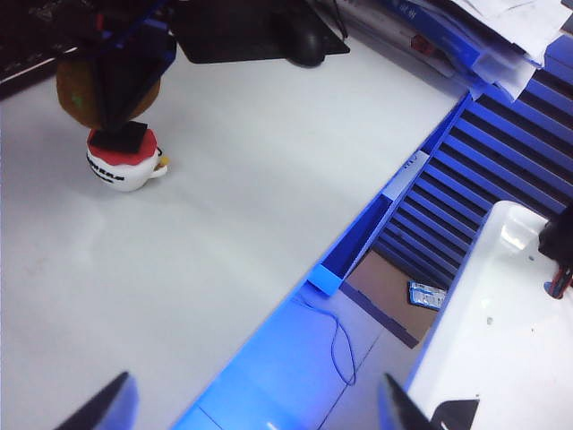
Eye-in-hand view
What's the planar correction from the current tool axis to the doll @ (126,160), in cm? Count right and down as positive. (-12.3, 3.7)
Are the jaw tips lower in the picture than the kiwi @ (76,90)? yes
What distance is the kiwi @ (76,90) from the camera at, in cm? 25.8
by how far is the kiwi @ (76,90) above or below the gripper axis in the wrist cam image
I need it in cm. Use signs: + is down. -2.4
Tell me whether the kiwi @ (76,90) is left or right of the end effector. left
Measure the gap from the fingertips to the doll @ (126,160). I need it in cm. 26.6
